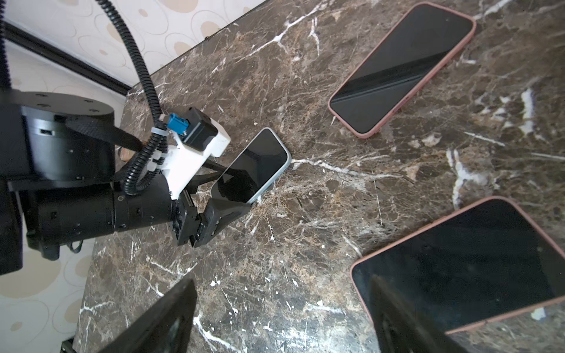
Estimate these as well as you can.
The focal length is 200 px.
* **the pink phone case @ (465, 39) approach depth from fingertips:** 170 mm
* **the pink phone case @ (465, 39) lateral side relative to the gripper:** right
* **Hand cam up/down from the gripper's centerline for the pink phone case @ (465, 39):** up
